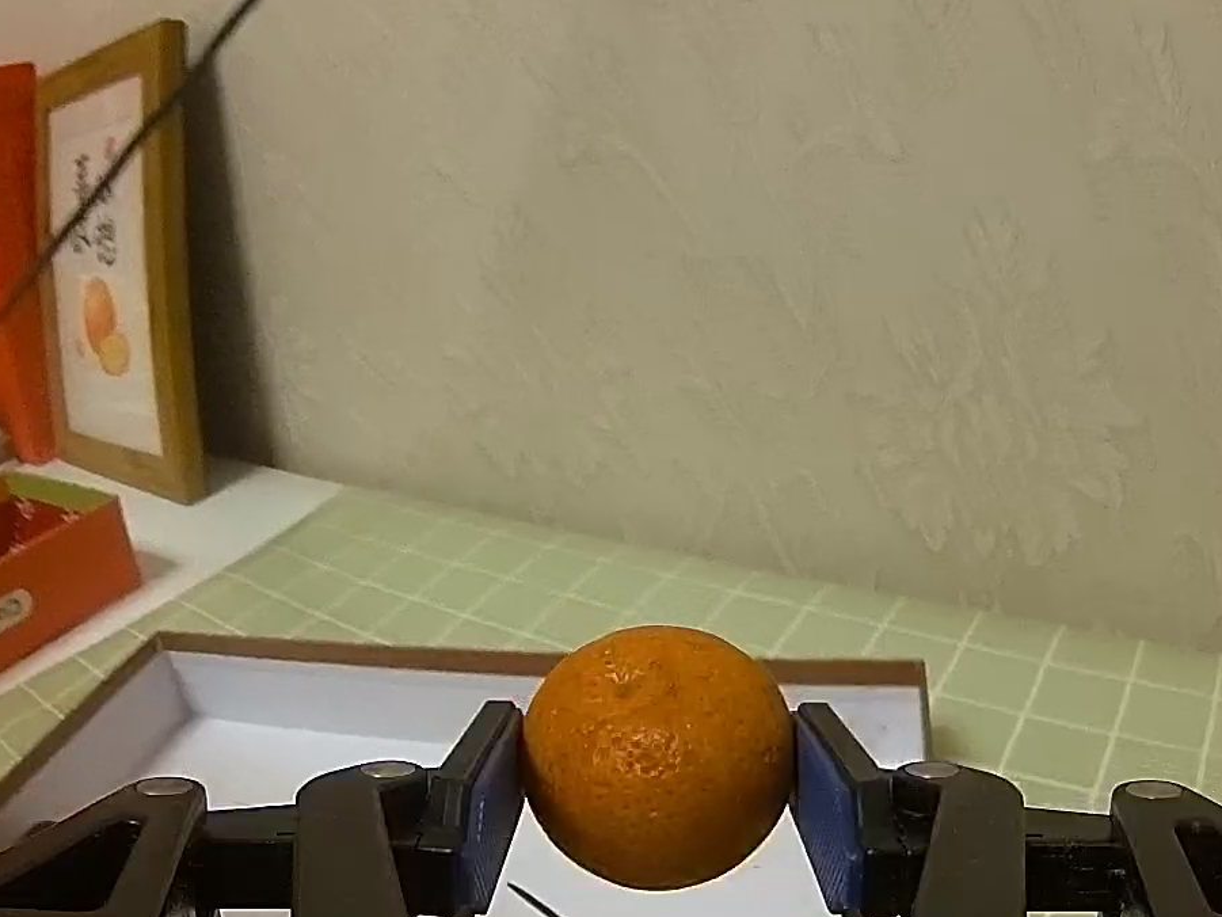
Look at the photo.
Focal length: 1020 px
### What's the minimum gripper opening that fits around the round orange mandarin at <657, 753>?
about 33 mm

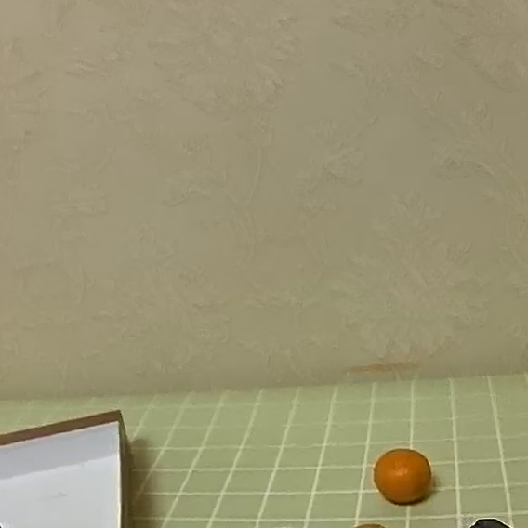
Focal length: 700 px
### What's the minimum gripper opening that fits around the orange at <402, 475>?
about 46 mm

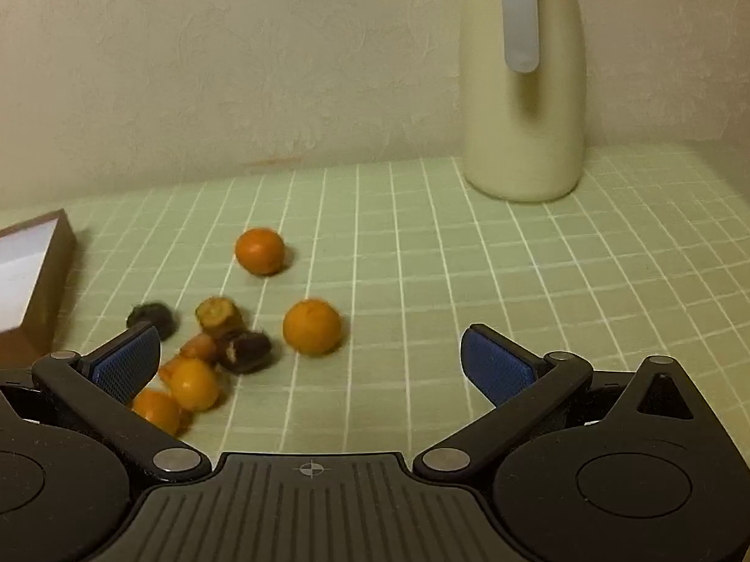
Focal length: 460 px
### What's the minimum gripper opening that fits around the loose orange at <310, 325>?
about 42 mm

